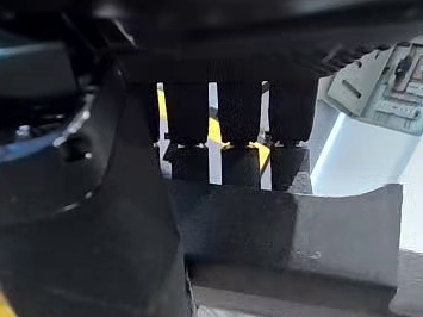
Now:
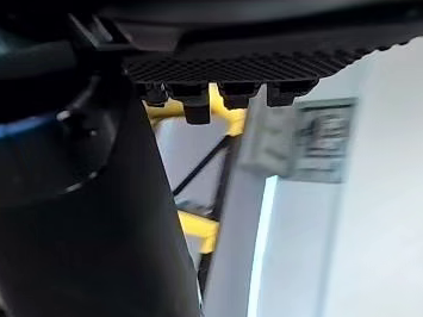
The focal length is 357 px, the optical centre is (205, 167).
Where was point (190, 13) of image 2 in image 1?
on the gripper
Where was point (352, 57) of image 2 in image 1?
on the gripper
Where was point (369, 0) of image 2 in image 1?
on the gripper
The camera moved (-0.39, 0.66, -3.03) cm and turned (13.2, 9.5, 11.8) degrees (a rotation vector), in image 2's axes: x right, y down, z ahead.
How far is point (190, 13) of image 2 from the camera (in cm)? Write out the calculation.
In image 1: it moves with the camera, so can't triangulate
Depth by eye ≈ 5.0 cm
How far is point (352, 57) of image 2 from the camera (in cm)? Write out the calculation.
In image 1: it moves with the camera, so can't triangulate
Depth by eye ≈ 6.8 cm
